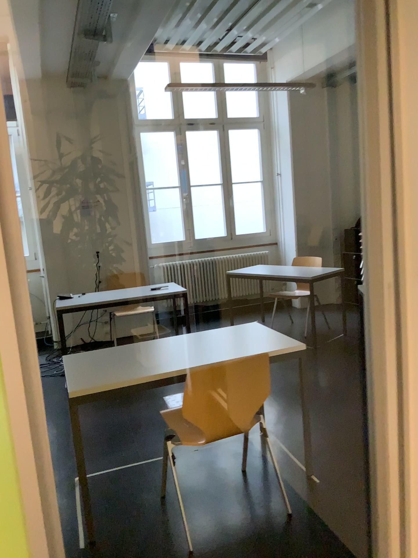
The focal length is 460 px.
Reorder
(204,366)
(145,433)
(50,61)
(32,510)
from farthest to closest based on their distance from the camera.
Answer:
(50,61) > (145,433) > (204,366) > (32,510)

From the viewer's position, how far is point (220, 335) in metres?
2.67

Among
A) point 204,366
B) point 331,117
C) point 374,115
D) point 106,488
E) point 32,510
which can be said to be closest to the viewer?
point 32,510

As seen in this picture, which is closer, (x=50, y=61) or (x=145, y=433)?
(x=145, y=433)

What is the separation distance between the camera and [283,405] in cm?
228

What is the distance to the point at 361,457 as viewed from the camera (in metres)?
1.69

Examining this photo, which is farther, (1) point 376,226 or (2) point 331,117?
(2) point 331,117

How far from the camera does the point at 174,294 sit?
4.44 m

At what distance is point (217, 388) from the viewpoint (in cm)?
198

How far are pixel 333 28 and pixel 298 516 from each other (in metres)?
2.03

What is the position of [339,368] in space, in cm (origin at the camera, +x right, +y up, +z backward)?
(50, -36, -177)

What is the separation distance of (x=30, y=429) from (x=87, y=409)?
2.51m

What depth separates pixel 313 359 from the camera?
1985 mm

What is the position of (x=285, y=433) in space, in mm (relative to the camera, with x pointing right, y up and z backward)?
(384, -799, -2305)

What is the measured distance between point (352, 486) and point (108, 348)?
141 centimetres

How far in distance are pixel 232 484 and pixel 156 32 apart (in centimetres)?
338

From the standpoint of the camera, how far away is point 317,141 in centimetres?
168

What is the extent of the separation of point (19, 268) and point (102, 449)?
217 centimetres

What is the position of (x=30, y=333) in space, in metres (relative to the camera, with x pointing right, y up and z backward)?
(-0.42, -0.14, -1.11)

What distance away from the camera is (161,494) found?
2414mm

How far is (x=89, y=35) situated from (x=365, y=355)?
3.53 metres

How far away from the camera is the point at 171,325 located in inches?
187

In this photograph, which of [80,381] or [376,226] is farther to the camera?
[80,381]
